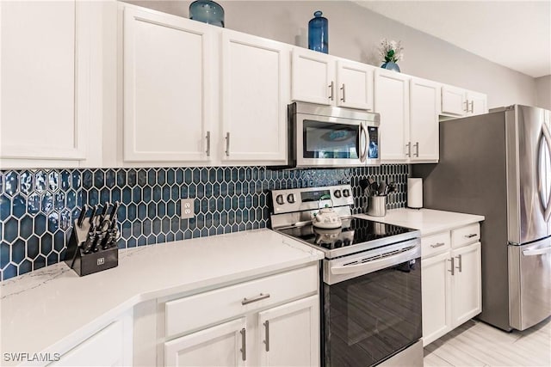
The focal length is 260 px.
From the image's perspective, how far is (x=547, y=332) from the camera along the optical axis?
87.4 inches

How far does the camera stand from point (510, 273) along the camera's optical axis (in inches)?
83.3

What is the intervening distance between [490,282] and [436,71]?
2282 mm

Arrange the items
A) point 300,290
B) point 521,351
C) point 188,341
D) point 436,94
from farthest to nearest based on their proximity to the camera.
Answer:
point 436,94
point 521,351
point 300,290
point 188,341

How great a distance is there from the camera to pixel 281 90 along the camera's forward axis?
1.64m

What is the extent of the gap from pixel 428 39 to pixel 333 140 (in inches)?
86.5

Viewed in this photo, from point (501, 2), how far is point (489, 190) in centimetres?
171

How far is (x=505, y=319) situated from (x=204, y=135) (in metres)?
2.73

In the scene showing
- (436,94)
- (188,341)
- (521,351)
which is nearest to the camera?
(188,341)

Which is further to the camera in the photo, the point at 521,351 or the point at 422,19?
the point at 422,19

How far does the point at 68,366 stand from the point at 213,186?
1150 mm

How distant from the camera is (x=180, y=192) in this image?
1655 millimetres

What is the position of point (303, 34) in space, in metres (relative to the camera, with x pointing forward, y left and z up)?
(2.14, -0.23, 1.20)

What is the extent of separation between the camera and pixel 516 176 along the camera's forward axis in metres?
2.07

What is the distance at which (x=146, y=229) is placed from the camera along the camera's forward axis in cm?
156

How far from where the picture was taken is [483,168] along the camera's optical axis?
88.7 inches

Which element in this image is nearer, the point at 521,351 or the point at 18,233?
the point at 18,233

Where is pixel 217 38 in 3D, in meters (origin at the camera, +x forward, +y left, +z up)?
(1.43, 0.31, 0.79)

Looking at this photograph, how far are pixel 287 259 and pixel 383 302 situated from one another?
74 centimetres

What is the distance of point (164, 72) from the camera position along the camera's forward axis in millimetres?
1310

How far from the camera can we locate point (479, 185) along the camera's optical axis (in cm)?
228

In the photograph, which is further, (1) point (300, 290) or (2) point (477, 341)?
(2) point (477, 341)

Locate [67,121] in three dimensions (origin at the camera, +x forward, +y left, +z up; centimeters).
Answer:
(95, 75, 22)
